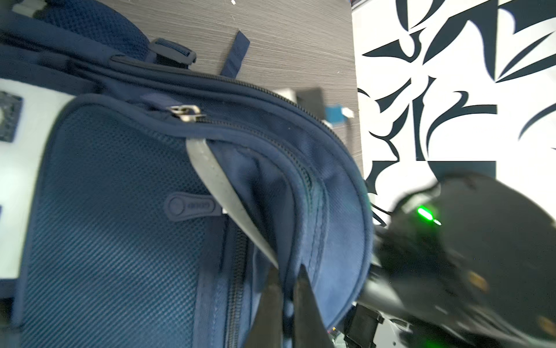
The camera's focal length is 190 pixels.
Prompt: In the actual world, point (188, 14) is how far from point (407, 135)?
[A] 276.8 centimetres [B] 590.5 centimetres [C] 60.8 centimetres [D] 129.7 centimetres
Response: C

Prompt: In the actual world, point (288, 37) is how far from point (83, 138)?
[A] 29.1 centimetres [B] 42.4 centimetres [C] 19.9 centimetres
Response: B

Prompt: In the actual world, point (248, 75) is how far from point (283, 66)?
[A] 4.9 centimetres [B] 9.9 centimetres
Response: B

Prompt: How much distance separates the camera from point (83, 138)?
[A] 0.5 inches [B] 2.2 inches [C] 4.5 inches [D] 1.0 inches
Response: C

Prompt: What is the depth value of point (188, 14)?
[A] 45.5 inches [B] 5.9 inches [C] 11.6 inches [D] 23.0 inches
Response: C

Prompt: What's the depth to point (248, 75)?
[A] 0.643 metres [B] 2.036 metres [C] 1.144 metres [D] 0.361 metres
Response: D

